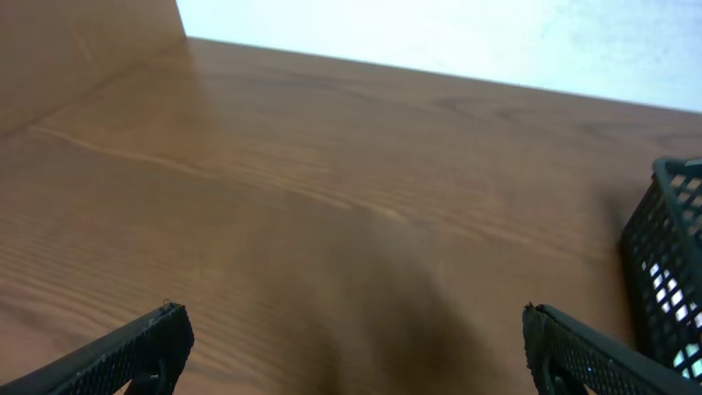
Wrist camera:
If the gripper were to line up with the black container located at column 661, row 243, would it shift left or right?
Right
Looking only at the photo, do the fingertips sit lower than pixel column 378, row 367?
No
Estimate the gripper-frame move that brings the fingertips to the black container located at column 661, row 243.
Right 23.8 cm, down 7.8 cm, forward 15.8 cm
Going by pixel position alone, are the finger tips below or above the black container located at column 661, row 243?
Below
